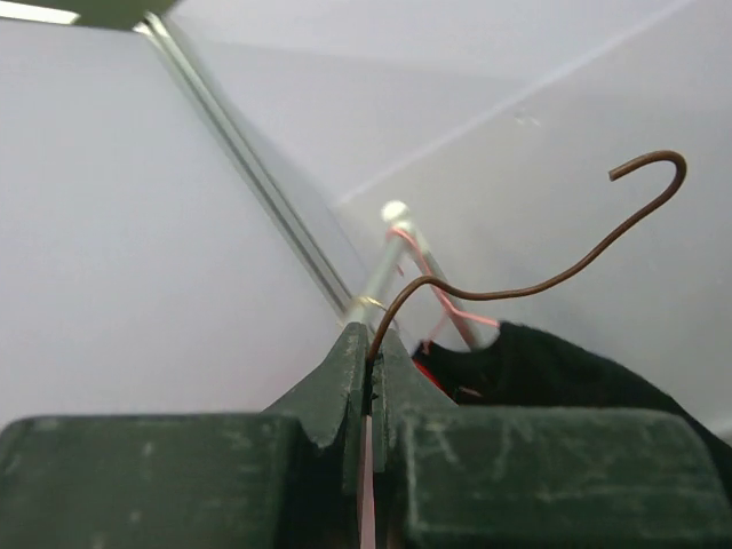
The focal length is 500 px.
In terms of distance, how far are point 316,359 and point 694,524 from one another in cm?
62.6

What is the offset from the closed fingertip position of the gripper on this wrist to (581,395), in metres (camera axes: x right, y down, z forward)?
(0.176, 0.080, 0.249)

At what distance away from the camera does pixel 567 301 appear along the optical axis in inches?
28.70

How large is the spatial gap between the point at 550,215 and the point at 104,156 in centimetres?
56.0

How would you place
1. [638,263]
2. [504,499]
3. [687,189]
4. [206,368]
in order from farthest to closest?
[638,263], [687,189], [206,368], [504,499]

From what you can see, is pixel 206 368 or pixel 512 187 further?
pixel 512 187

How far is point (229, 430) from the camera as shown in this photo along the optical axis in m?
0.034

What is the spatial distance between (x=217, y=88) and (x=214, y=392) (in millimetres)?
466

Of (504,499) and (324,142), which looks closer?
(504,499)

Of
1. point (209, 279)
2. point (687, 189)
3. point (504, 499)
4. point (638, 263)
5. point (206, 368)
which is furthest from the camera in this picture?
point (638, 263)

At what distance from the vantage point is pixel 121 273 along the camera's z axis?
1.543 ft

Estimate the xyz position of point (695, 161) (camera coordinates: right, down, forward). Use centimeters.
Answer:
(42.0, -14.4, 61.6)

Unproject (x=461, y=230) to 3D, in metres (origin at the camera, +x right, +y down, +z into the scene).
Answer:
(0.142, -0.065, 0.730)

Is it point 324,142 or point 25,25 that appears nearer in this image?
point 25,25

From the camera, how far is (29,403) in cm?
36.1

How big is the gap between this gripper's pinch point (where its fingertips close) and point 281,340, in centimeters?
47.4

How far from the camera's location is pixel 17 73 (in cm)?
47.3

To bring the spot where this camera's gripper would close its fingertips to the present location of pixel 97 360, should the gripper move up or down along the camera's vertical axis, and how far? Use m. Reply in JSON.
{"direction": "down", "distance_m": 0.053}

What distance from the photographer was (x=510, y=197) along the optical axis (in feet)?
2.274

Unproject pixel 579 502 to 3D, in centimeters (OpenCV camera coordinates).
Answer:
(1.3, 1.4, 3.0)

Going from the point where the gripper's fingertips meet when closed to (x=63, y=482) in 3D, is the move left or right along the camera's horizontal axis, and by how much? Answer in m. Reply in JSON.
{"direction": "left", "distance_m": 0.020}

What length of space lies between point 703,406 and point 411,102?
63.7 centimetres

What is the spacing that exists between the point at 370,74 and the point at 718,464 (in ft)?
1.905

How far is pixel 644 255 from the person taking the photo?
676 mm

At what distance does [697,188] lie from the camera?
0.627m

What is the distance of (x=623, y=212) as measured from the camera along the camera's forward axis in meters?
0.661

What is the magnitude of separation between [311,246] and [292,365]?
20.5 cm
